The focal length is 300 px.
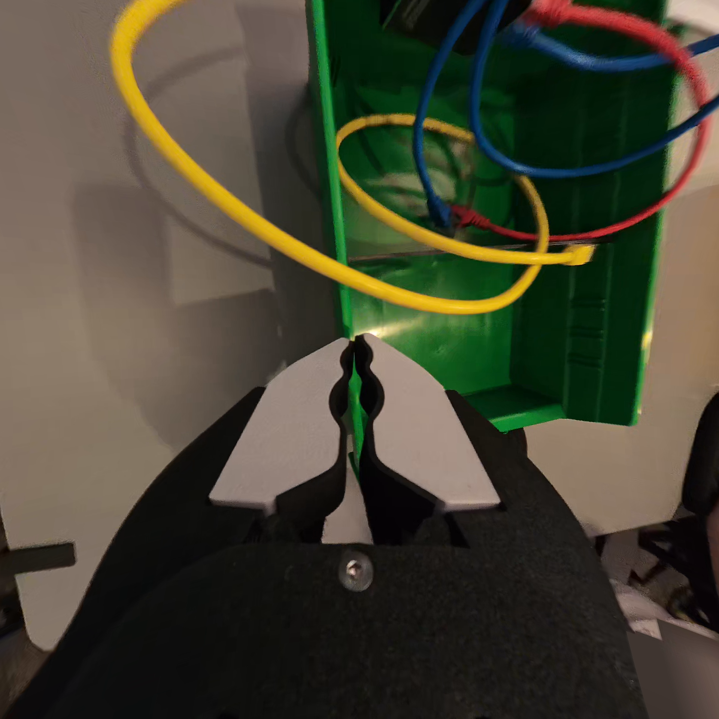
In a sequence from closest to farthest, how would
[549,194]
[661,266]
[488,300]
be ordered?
[488,300]
[549,194]
[661,266]

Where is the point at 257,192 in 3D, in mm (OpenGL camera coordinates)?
(-75, 123, -222)

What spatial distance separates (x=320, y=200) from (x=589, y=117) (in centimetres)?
19.9

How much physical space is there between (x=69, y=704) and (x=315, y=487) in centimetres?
4.2

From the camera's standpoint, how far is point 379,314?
0.260 meters

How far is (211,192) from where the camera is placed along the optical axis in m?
0.107

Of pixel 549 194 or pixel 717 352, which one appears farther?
pixel 717 352

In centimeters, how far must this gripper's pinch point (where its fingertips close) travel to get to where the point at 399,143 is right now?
18.9

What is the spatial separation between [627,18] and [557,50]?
0.030 meters

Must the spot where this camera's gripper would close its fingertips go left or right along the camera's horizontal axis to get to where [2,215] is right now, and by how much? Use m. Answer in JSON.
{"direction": "left", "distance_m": 0.222}

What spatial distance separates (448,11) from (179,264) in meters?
0.213

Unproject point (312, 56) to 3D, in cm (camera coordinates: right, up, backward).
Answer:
(-2.4, 15.2, -15.2)

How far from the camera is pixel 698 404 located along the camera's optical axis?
0.396m

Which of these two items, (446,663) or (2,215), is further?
(2,215)

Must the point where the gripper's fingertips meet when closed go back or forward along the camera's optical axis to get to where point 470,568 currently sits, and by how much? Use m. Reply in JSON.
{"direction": "back", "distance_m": 0.094}

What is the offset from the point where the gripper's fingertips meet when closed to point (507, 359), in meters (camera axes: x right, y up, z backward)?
(0.151, -0.008, -0.161)

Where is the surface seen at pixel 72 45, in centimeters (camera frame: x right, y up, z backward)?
(-17.2, 18.9, -18.1)

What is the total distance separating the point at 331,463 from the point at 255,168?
23.0 cm

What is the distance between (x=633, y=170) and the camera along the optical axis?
19.8 cm

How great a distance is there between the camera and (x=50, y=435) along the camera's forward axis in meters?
0.219

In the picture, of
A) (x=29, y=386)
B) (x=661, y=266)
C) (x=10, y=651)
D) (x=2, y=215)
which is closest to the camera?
(x=2, y=215)

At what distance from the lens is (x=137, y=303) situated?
8.54 inches

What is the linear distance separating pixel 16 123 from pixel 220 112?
118 millimetres

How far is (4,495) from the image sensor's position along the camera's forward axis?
218 millimetres

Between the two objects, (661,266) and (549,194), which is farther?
(661,266)

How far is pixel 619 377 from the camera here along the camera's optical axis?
224mm

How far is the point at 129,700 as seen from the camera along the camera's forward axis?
3.7cm
